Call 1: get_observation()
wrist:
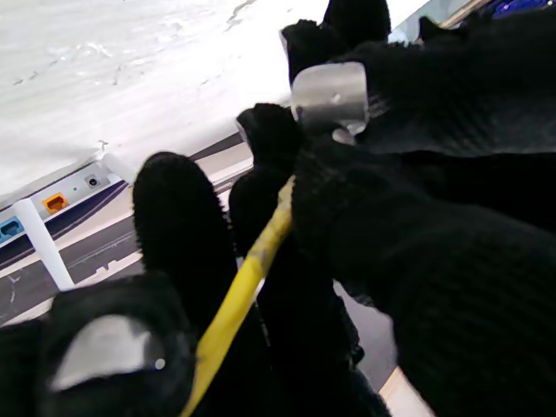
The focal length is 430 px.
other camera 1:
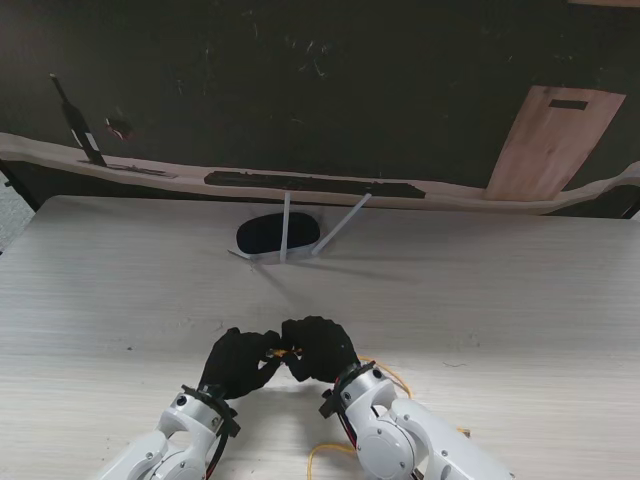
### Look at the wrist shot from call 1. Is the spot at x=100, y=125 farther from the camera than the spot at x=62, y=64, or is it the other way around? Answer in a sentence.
For the spot at x=100, y=125 versus the spot at x=62, y=64, the deeper object is the spot at x=100, y=125.

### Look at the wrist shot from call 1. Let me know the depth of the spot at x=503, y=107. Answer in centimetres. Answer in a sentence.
From the lens, the spot at x=503, y=107 is about 7.8 cm away.

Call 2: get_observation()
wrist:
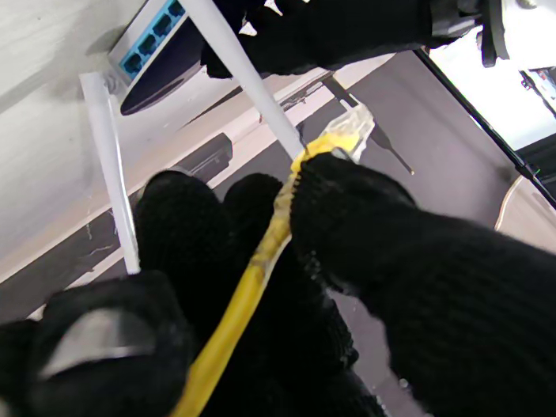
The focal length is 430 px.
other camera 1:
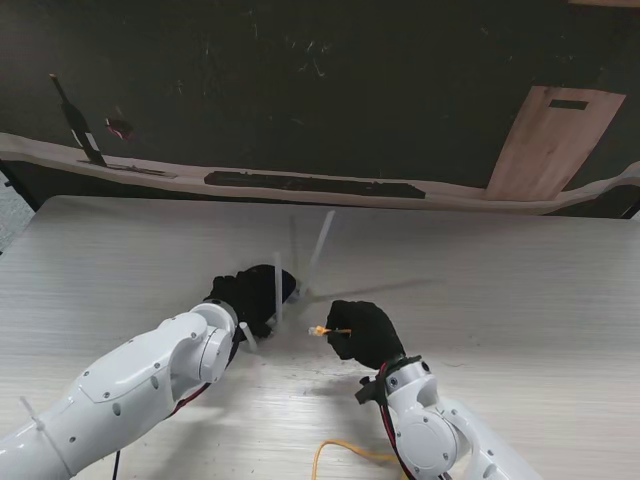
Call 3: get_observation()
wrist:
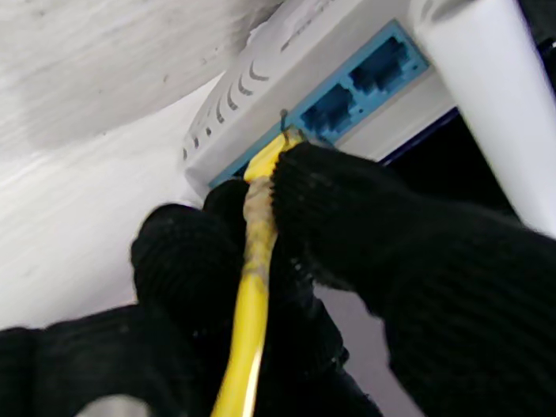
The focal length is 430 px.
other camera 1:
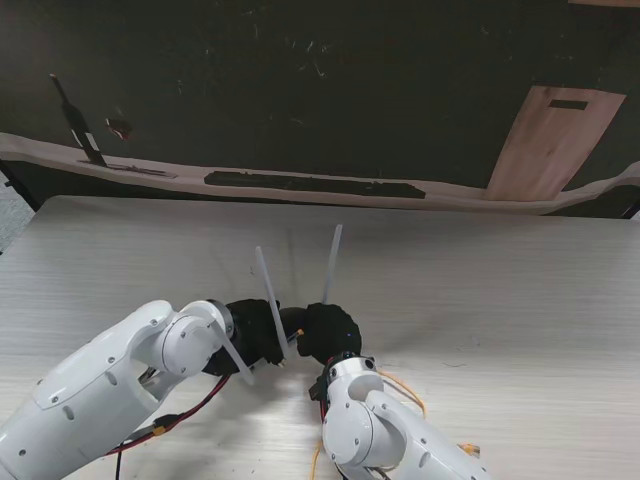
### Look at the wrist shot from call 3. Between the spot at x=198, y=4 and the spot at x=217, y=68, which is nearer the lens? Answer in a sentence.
For the spot at x=217, y=68 versus the spot at x=198, y=4, closer to the camera is the spot at x=198, y=4.

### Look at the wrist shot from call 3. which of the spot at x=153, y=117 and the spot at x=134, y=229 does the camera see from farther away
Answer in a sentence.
Of the pair the spot at x=153, y=117 and the spot at x=134, y=229, the one farther out is the spot at x=134, y=229.

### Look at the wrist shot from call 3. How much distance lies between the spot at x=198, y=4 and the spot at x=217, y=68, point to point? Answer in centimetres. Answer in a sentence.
The distance separating the spot at x=198, y=4 and the spot at x=217, y=68 is roughly 4.8 cm.

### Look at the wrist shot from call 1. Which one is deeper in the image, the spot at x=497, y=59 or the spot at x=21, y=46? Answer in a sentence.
Checking the spot at x=21, y=46 against the spot at x=497, y=59, the farther from the camera turns out to be the spot at x=21, y=46.

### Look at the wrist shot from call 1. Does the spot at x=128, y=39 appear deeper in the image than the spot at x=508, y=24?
yes

